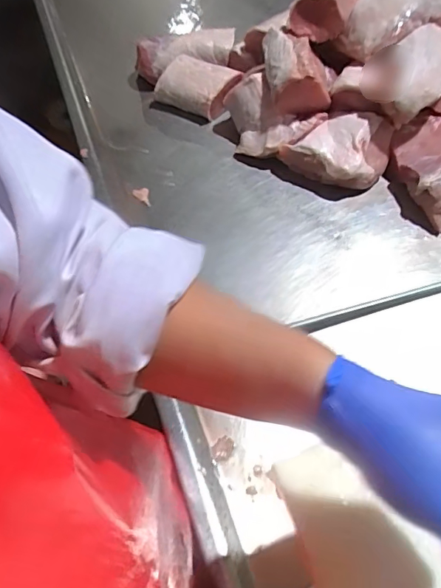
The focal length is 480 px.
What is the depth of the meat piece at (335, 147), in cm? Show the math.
Edges: (277, 153), (389, 153)
Real span ≈ 18.6 cm
Span in the image = 389 − 277 = 112 px
Distance from the camera = focal length × real span ÷ span in the image = 480 × 18.6 ÷ 112 = 79.7 cm
